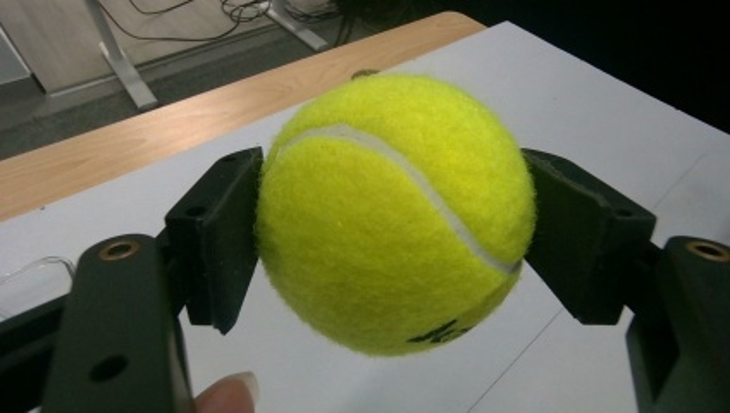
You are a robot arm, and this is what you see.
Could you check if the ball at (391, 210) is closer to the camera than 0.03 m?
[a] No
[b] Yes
a

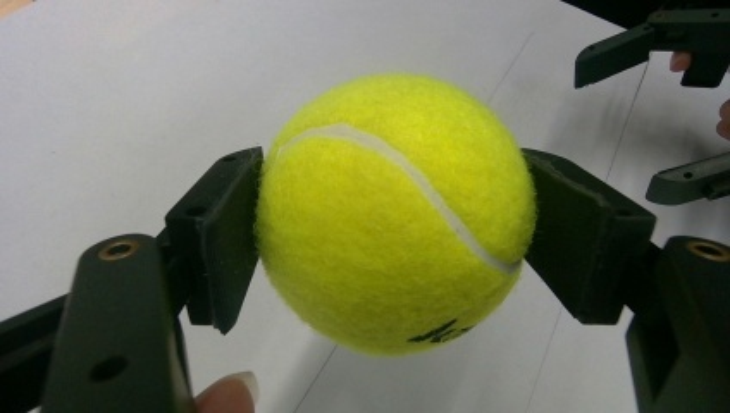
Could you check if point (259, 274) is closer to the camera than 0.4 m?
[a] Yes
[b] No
a

